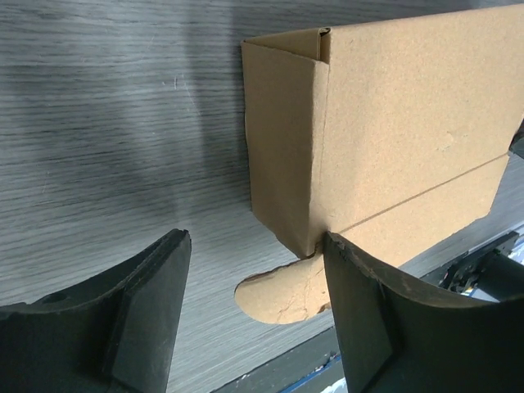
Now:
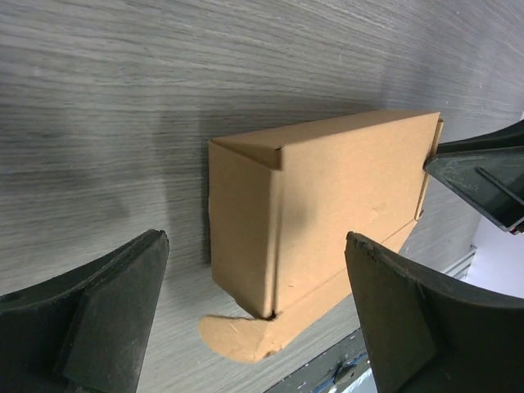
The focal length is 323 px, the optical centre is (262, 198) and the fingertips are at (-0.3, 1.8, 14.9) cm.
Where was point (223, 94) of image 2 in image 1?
out of view
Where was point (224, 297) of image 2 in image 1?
[267, 236]
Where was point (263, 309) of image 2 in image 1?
[305, 246]
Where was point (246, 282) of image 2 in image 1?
[287, 214]
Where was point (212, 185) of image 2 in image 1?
[248, 97]
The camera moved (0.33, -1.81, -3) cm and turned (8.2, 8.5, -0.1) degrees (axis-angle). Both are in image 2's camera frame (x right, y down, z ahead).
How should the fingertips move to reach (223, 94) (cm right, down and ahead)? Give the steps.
In image 1: out of view, so can't triangulate
Depth by eye ≈ 17.1 cm
Right of the camera = (x - centre x) * depth / focal length = (223 - 262) * 17.1 / 323 = -2.1 cm
Down from the camera = (y - centre y) * depth / focal length = (94 - 198) * 17.1 / 323 = -5.5 cm
From the fingertips = (right, down, depth) - fingertips = (-2.1, -5.5, 17.1) - (-0.3, 1.8, 14.9) = (-1.8, -7.3, 2.2) cm
If I closed now, would that point be between the fingertips? no
